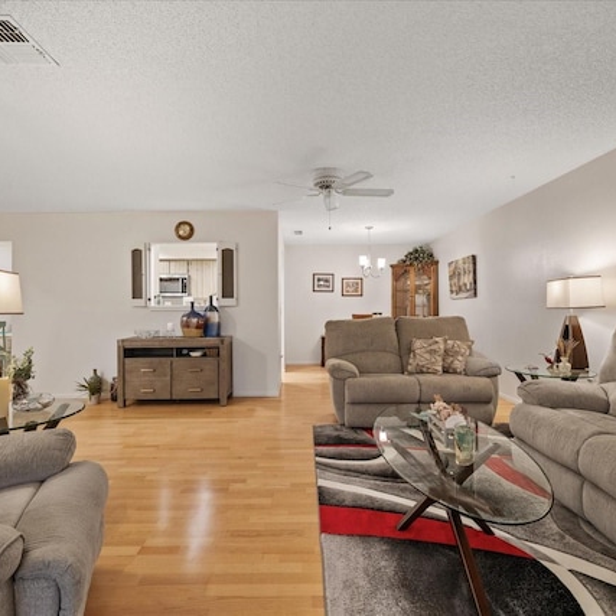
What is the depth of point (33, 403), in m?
2.207
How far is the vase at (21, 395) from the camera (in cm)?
228.6
